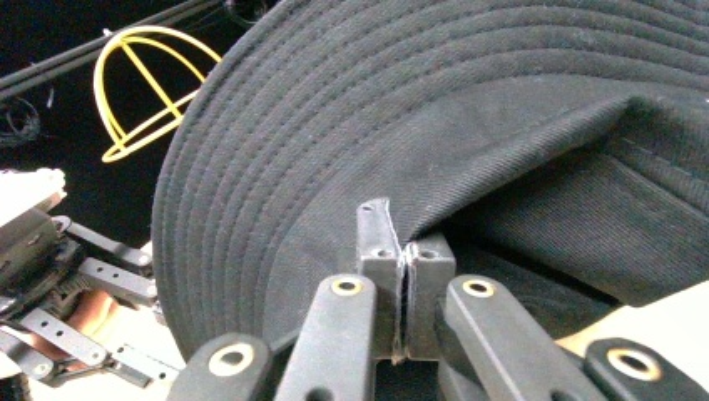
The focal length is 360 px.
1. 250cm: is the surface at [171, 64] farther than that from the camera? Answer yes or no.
no
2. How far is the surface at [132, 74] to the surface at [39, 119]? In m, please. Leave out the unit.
0.266
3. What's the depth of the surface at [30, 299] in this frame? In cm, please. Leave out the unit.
21.9
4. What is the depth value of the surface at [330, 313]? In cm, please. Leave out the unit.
6.4
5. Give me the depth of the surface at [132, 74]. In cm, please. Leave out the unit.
106.4
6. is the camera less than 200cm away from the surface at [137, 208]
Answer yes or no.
yes
